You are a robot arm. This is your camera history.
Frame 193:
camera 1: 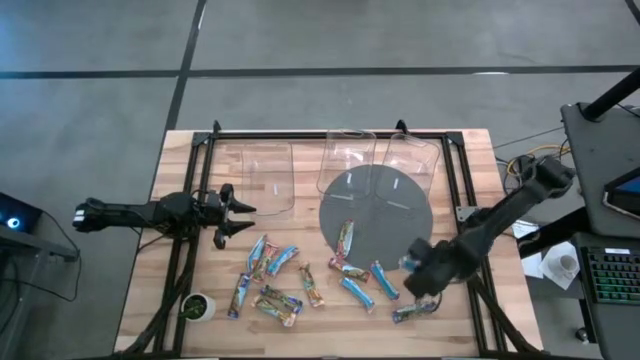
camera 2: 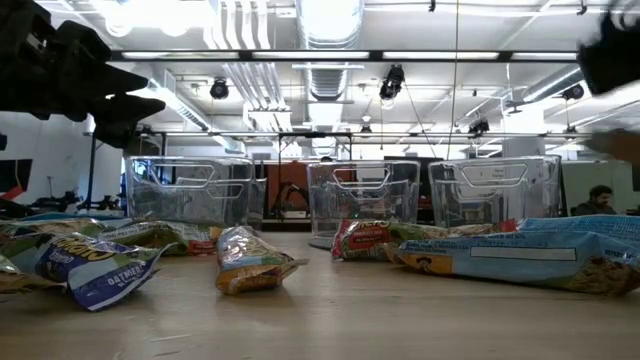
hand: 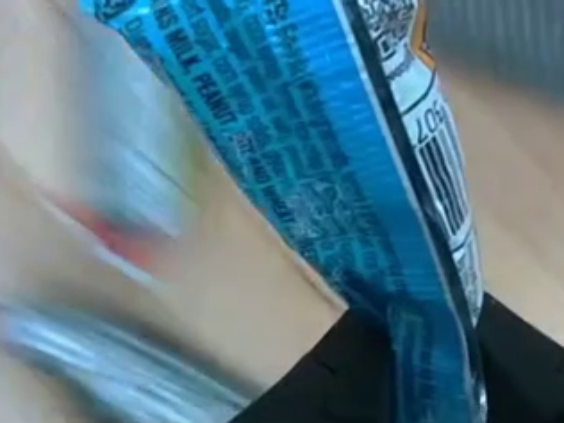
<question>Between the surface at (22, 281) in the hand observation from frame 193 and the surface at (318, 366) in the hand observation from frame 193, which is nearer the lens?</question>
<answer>The surface at (318, 366) in the hand observation from frame 193.</answer>
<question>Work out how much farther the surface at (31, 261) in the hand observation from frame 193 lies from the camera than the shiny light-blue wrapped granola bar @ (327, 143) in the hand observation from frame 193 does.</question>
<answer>14.9 cm.</answer>
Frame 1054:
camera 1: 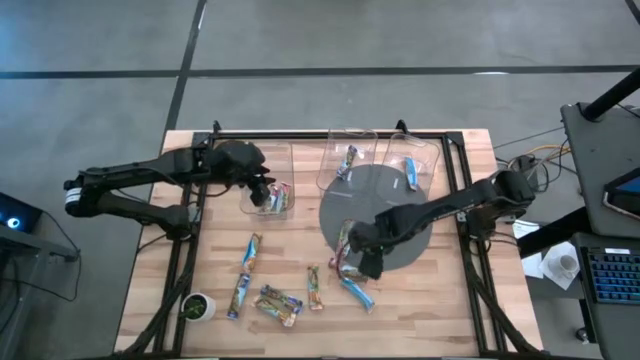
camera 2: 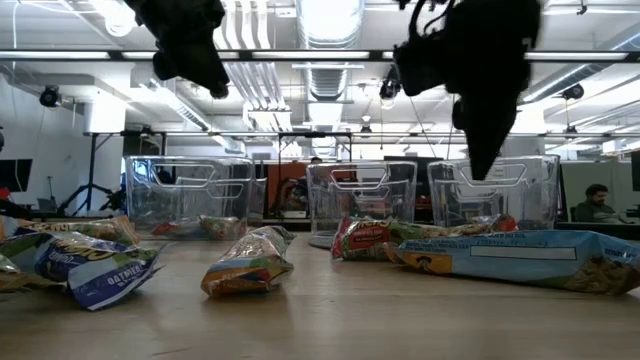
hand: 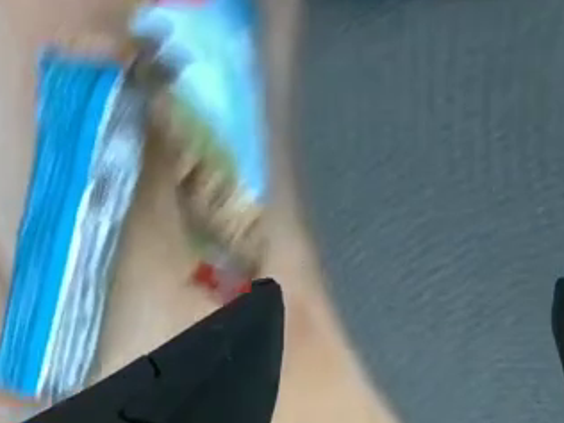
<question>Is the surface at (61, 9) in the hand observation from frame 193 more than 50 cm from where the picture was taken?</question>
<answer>No.</answer>
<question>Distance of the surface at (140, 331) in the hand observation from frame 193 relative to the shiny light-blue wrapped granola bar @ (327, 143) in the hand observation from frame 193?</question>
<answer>15.8 cm.</answer>
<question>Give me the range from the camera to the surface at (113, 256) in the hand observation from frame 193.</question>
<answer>20.7 cm.</answer>
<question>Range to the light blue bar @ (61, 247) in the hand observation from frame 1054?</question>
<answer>18.4 cm.</answer>
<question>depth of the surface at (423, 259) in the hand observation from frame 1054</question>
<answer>17.7 cm.</answer>
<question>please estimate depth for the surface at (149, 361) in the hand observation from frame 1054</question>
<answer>7.8 cm.</answer>
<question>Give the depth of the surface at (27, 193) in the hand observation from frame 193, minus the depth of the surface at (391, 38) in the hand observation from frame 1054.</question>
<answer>4.8 cm.</answer>
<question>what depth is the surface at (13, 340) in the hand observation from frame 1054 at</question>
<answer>19.4 cm.</answer>
